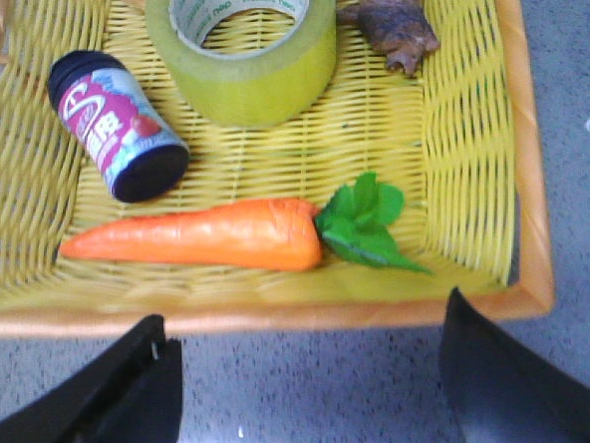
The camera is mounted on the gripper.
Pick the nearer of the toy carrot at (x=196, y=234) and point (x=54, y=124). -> the toy carrot at (x=196, y=234)
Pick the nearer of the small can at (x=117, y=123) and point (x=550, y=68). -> the small can at (x=117, y=123)
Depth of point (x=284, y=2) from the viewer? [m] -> 0.326 meters
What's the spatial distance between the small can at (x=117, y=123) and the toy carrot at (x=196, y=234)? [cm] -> 7.4 centimeters
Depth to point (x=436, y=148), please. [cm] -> 29.2 centimeters
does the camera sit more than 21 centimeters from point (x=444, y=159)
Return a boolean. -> true
